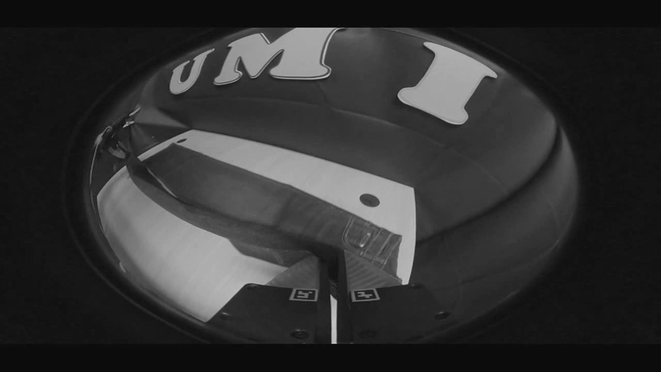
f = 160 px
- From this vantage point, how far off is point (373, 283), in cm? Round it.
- approx. 9 centimeters
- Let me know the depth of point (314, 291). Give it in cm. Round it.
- approx. 8 centimeters
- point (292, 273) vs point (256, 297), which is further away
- point (292, 273)
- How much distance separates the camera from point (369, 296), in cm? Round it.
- approx. 7 centimeters
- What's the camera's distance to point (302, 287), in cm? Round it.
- approx. 9 centimeters
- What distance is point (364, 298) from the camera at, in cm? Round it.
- approx. 7 centimeters
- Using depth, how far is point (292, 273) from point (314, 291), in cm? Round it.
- approx. 3 centimeters
